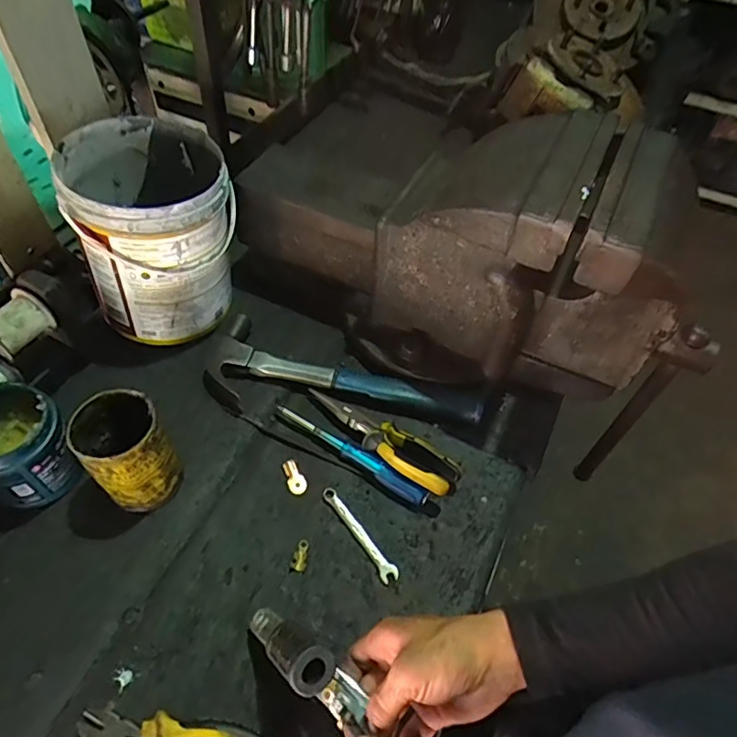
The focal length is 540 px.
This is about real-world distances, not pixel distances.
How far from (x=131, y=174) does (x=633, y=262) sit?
0.58 metres

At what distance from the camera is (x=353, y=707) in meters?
0.43

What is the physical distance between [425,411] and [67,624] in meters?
0.41

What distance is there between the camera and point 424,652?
0.38 meters

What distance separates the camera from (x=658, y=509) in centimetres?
150.0

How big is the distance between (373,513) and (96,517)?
0.28m

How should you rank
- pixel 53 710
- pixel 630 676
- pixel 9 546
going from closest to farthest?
1. pixel 630 676
2. pixel 53 710
3. pixel 9 546

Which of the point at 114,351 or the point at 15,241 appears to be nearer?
the point at 114,351

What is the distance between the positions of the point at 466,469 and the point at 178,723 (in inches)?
14.08

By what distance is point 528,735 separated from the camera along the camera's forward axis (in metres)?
0.45

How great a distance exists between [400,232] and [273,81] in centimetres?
34.9

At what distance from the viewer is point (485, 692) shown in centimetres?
39.0

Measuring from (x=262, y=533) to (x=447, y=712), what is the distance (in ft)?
0.80

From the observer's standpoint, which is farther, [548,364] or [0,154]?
[0,154]

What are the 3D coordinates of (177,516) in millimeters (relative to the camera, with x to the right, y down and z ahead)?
(-196, 152, 558)

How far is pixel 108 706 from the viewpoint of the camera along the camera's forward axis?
453 mm

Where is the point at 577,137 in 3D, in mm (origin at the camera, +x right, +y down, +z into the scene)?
(206, -228, 534)

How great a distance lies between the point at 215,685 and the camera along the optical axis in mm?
475

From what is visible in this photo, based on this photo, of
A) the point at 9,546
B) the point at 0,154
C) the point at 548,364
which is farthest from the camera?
the point at 0,154

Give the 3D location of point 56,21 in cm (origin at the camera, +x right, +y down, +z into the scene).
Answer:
(-37.3, -41.5, 64.7)

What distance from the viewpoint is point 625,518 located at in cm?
149.9

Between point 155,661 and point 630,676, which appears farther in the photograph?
point 155,661

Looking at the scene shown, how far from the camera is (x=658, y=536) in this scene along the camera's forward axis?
149.0 cm
